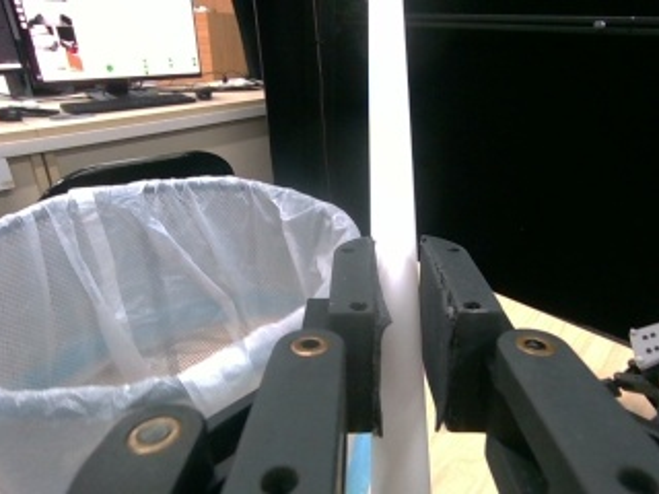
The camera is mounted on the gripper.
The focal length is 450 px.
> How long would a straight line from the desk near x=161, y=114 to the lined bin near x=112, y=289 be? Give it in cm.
139.4 cm
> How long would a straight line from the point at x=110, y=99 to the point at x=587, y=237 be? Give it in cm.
168.7 cm
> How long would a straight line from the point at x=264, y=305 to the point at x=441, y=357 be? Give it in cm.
31.6 cm
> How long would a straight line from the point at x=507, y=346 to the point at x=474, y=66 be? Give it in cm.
139.9 cm
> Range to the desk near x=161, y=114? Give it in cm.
158.9 cm
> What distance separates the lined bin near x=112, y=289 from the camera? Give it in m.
0.354 m
